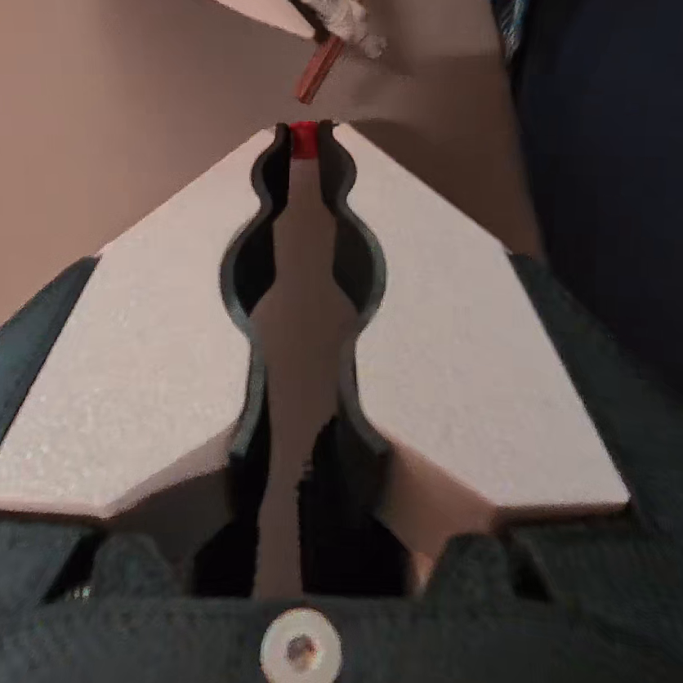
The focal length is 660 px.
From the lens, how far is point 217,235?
9.7 cm

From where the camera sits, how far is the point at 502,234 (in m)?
0.207

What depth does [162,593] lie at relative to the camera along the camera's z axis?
61 mm

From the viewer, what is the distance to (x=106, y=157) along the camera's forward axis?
20.5 centimetres

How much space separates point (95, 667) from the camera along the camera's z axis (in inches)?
2.13

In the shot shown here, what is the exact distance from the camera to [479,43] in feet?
0.724

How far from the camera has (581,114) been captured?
0.175 m

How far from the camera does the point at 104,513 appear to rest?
6.7 centimetres
